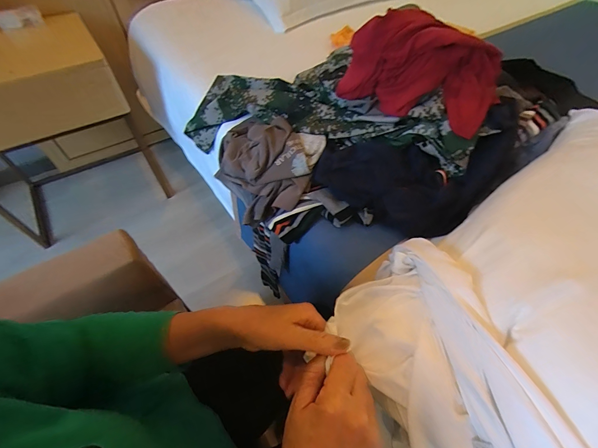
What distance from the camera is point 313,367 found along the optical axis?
0.956ft

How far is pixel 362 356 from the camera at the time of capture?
30.0cm

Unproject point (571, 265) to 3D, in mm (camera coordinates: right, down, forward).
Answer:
(262, 40, 278)

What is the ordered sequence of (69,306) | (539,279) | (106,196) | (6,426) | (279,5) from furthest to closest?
(106,196) > (279,5) > (69,306) > (539,279) > (6,426)

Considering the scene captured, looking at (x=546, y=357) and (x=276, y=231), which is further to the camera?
(x=276, y=231)

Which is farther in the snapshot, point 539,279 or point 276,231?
point 276,231

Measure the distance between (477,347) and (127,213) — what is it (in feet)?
4.69

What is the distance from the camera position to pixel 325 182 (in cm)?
58.7

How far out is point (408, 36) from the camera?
50.9 centimetres

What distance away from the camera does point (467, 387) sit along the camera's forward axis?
0.877 feet

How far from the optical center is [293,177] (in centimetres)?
58.9

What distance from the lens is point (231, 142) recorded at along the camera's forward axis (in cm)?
70.0

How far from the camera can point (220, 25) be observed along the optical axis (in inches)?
42.19

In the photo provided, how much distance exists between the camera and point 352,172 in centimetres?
55.8

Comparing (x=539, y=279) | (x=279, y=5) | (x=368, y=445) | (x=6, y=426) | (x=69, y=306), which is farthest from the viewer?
(x=279, y=5)

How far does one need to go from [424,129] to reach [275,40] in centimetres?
81.4

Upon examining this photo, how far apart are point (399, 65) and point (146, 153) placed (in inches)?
51.83

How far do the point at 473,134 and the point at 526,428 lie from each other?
425 millimetres

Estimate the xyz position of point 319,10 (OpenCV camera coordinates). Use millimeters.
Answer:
(76, -791, 1092)

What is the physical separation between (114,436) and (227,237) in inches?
40.66

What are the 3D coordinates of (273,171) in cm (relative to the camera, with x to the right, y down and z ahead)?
(-5.2, -10.7, 59.8)

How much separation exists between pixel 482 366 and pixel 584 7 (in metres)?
1.46

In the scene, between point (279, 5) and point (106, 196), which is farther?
point (106, 196)
